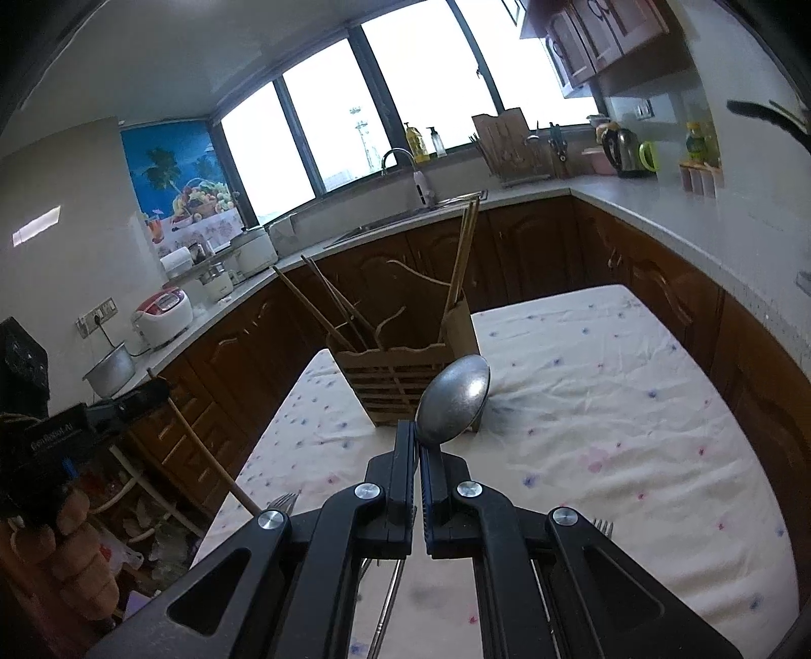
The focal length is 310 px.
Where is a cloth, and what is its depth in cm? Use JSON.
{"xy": [607, 406], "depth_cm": 28.5}
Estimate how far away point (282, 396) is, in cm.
142.9
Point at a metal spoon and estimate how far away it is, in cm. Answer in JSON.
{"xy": [453, 398], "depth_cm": 9.6}
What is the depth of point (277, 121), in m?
1.663
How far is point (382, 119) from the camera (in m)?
1.574
